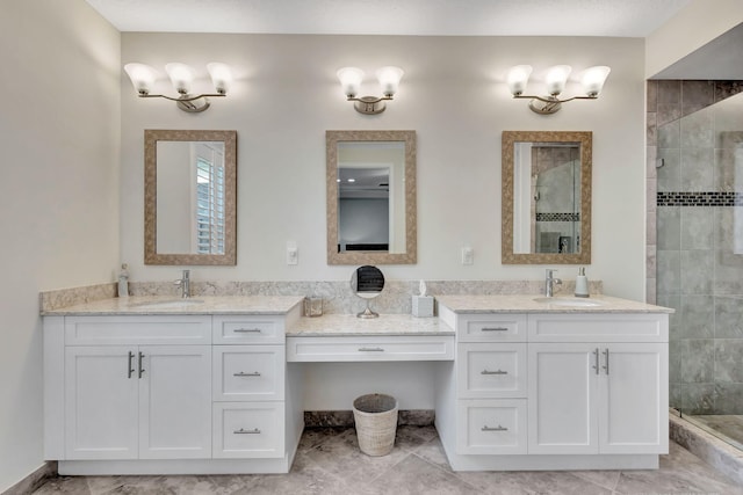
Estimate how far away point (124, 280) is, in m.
2.256
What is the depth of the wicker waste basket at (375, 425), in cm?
200.0
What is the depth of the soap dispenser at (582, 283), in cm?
225.3
